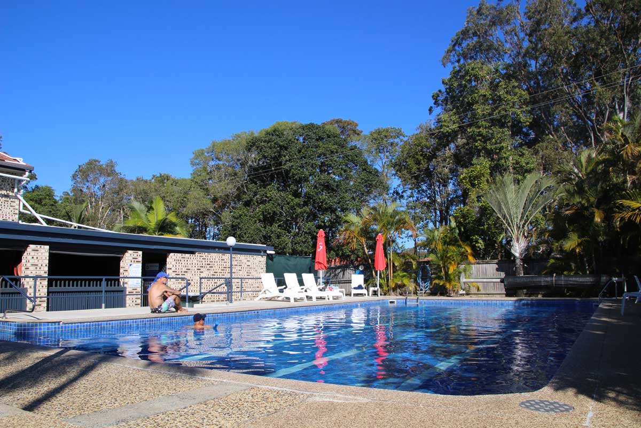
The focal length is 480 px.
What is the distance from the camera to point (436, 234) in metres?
20.8

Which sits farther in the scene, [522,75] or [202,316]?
[522,75]

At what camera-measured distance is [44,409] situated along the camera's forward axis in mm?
3457

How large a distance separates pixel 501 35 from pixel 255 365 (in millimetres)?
28266

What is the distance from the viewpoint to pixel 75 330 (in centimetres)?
906

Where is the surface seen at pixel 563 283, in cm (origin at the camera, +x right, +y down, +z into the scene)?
(860, 245, 1697)

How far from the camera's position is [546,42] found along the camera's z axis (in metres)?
26.2

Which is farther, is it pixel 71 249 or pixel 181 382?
pixel 71 249

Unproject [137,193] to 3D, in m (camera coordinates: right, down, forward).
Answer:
(-13.61, -1.53, 35.53)

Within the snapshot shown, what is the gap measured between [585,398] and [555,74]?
27357 millimetres

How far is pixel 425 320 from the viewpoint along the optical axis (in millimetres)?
12188

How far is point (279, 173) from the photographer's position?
27797mm

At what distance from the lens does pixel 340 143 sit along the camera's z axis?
2759cm

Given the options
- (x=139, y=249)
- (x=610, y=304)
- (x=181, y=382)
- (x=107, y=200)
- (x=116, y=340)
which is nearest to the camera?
(x=181, y=382)

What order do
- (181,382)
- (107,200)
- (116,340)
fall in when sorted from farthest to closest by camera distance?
1. (107,200)
2. (116,340)
3. (181,382)

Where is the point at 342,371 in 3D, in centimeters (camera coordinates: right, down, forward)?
(27, 196, 597)

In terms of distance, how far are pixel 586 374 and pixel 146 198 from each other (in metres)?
34.6

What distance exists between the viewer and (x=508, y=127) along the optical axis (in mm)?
24562

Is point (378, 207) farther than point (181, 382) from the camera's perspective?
Yes

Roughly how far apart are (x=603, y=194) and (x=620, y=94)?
39.0 ft

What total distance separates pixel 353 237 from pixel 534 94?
14.4 meters

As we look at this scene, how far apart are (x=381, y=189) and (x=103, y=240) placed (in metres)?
17.8

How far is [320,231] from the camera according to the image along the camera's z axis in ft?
63.3
